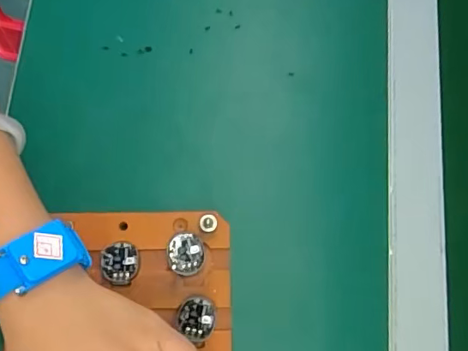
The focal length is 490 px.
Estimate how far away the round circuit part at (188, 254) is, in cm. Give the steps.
Opposite edges: (186, 232), (186, 276)
Actual size ≈ 3.1 cm
Apparent size = 276 − 232 = 44 px
Depth = focal length × actual size ÷ apparent size = 490 × 3.1 ÷ 44 = 34.5 cm
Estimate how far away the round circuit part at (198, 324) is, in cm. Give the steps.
Opposite edges: (198, 295), (198, 346)
Actual size ≈ 3.4 cm
Apparent size = 346 − 295 = 51 px
Depth = focal length × actual size ÷ apparent size = 490 × 3.4 ÷ 51 = 32.7 cm
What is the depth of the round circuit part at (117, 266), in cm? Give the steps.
Opposite edges: (119, 241), (119, 286)
Actual size ≈ 3.1 cm
Apparent size = 286 − 241 = 45 px
Depth = focal length × actual size ÷ apparent size = 490 × 3.1 ÷ 45 = 33.8 cm
